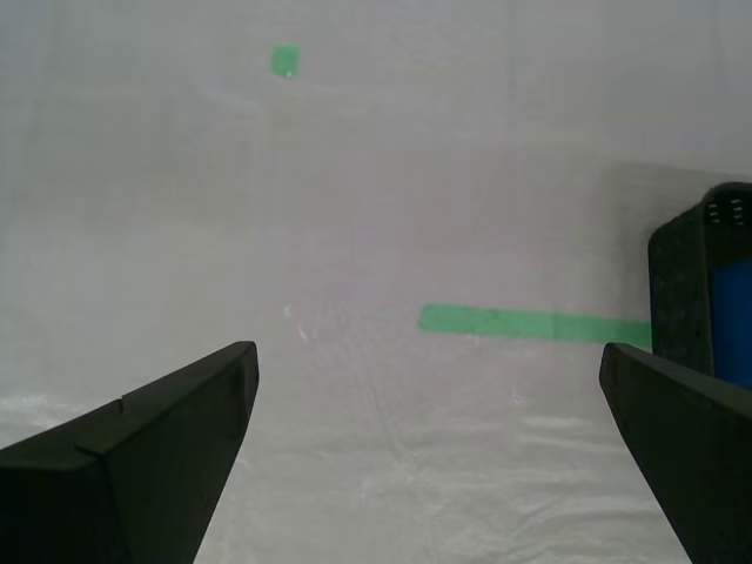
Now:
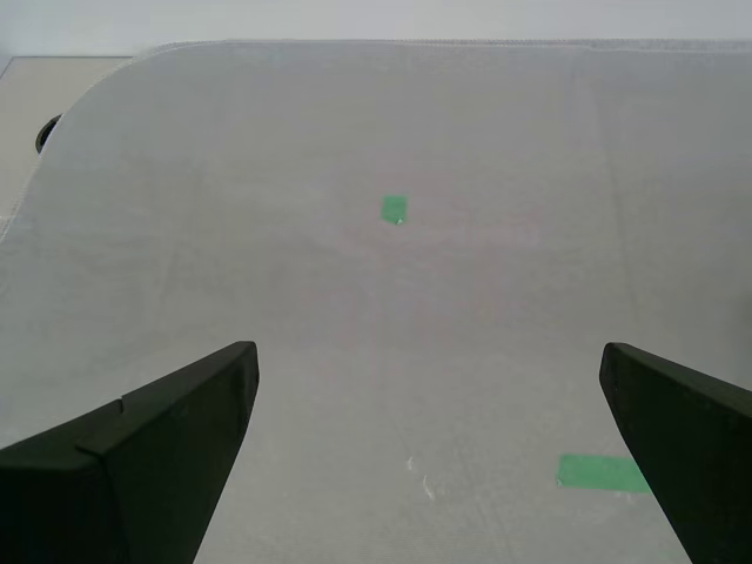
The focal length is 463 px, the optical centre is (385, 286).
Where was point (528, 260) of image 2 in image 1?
[416, 122]
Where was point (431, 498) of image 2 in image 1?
[307, 339]
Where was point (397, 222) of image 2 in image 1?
[286, 76]
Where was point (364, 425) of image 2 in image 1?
[247, 277]
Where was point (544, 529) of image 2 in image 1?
[404, 363]
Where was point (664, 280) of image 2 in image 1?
[541, 147]
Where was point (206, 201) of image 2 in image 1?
[71, 38]
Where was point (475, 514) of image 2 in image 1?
[345, 351]
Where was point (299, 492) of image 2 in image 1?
[184, 336]
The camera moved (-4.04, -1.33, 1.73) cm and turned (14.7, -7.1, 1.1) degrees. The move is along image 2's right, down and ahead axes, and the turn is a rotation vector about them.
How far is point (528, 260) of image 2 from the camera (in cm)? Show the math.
In image 1: (416, 122)
Lens distortion: small
Corrected for the turn = (416, 122) rotated by (-14.7, 7.1, -1.1) degrees = (469, 245)
Disparity in x = 469 - 528 = -59 px
Pixels from centre = 469 - 385 = 84 px
Depth = (focal length * move right - pixels from centre * move ahead) / disparity = (463 * (-4.04) - 84 * 1.73) / (-59) = (-1870.52 - 145.32) / (-59) = -2015.84 / (-59) = 34.2 cm
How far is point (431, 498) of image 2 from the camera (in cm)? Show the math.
In image 1: (307, 339)
Lens distortion: small
Corrected for the turn = (307, 339) rotated by (-14.7, 7.1, -1.1) degrees = (364, 465)
Disparity in x = 364 - 431 = -67 px
Pixels from centre = 364 - 385 = -21 px
Depth = (focal length * move right - pixels from centre * move ahead) / disparity = (463 * (-4.04) - (-21) * 1.73) / (-67) = (-1870.52 - (-36.33)) / (-67) = -1834.19 / (-67) = 27.4 cm
